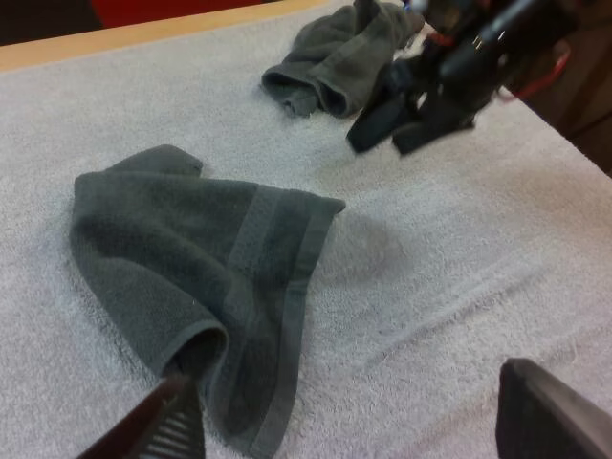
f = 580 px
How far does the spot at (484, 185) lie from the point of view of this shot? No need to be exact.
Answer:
54 cm
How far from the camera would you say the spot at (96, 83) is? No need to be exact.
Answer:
48 cm
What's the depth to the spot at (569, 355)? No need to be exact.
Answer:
45 cm
